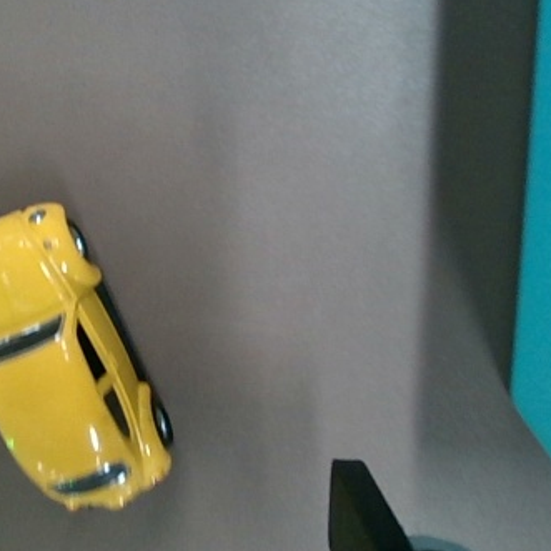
### What move do the gripper fingers need, in their own frame, to reach the yellow beetle car near (79, 412)? (in cm)
2 to the left; 1 up; 3 forward

